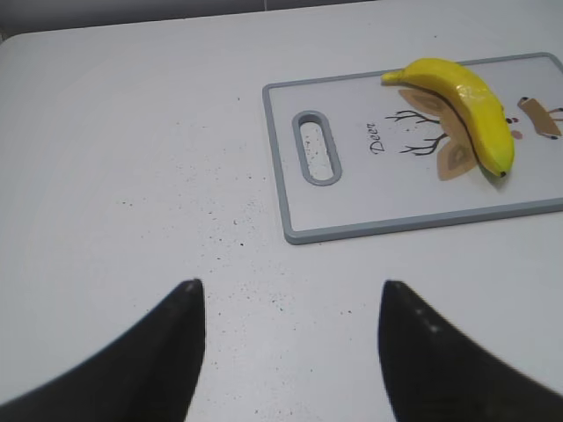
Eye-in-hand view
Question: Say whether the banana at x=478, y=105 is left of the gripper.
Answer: Nope.

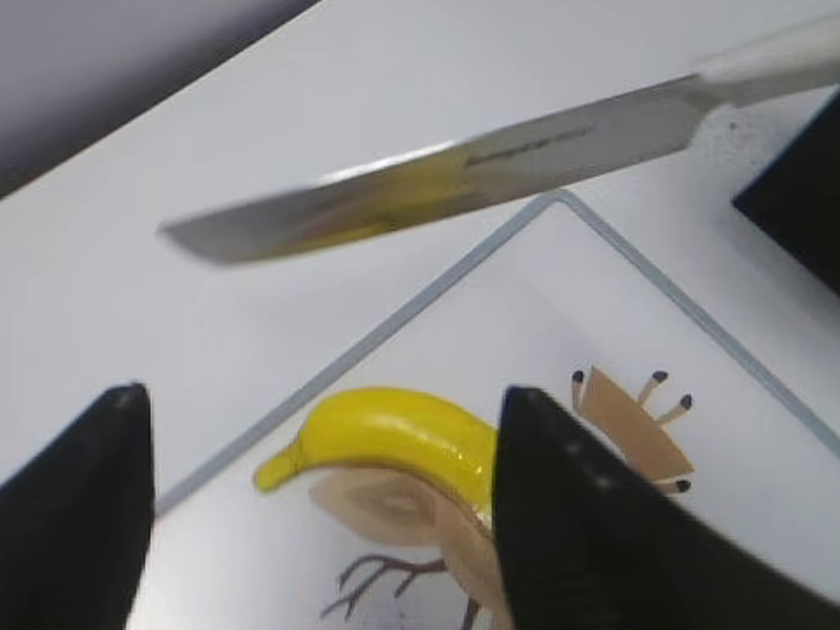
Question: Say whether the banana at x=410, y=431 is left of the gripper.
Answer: Nope.

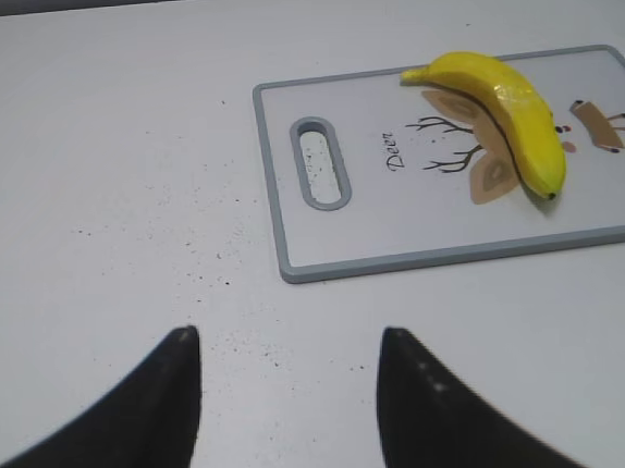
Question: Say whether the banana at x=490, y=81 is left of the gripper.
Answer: Nope.

